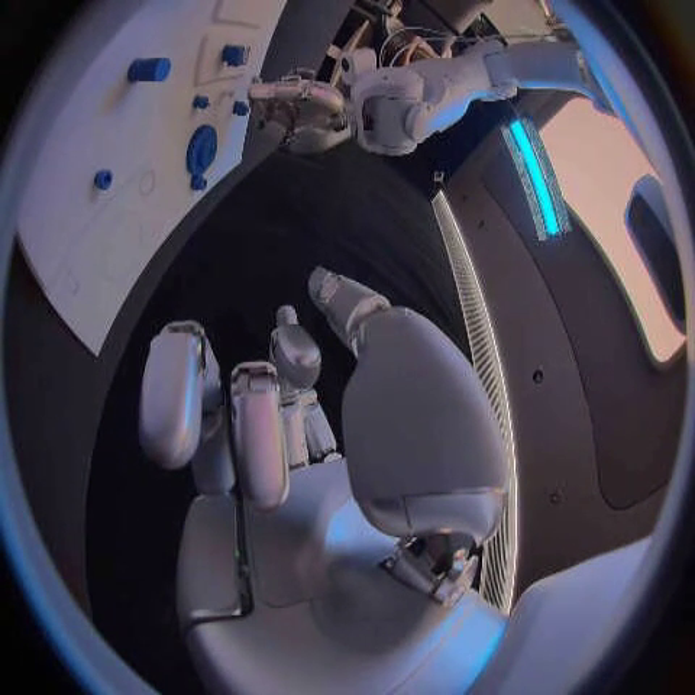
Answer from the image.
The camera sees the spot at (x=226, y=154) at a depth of 25 centimetres.
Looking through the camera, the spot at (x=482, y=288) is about 134 centimetres away.
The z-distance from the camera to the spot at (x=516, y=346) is 99 centimetres.
